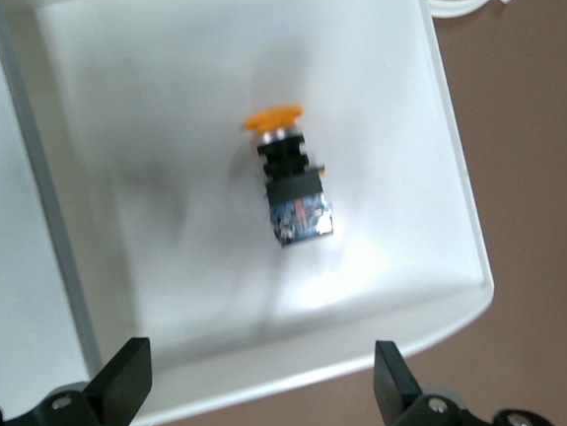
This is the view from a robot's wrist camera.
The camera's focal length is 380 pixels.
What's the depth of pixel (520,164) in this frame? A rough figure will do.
44 centimetres
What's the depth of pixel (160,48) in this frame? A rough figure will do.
24 centimetres
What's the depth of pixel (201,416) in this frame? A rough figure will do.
47 centimetres
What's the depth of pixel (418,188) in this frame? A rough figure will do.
25 centimetres
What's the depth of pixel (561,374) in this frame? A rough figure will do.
46 centimetres
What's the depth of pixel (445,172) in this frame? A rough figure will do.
25 centimetres
